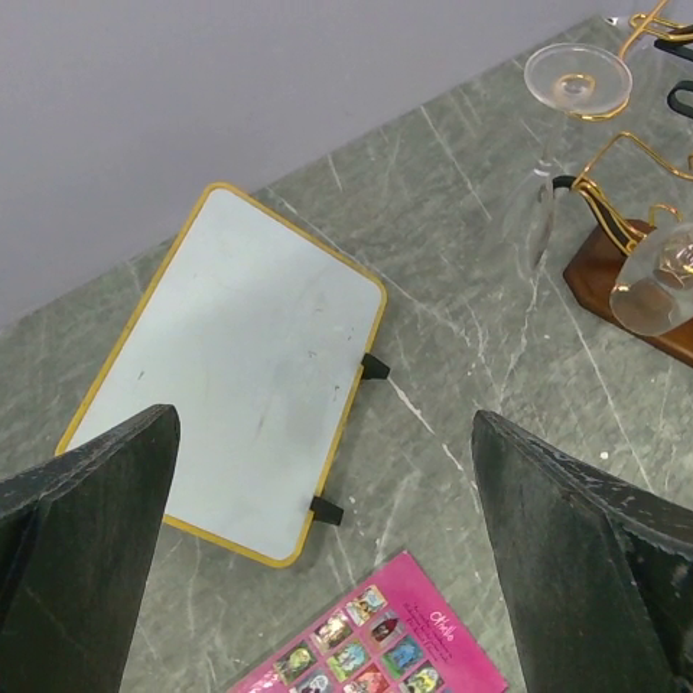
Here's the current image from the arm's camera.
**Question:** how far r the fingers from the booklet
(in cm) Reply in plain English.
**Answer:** It's 38.3 centimetres.

